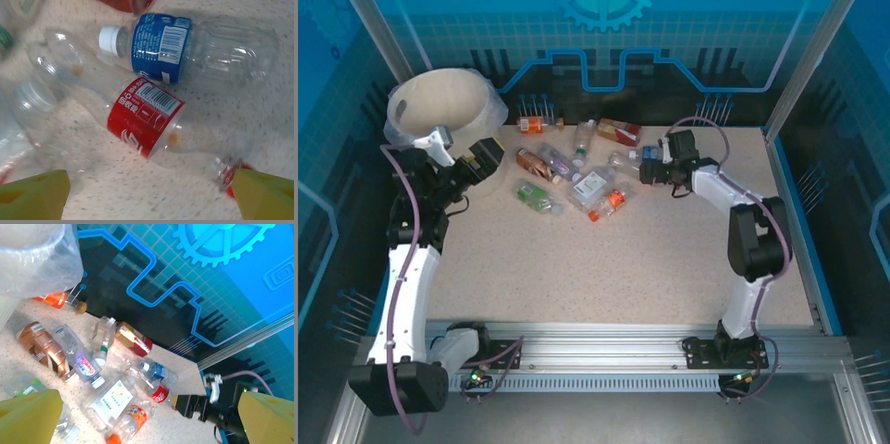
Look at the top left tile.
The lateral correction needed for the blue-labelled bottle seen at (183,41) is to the right.
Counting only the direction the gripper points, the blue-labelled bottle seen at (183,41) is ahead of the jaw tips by 0.09 m.
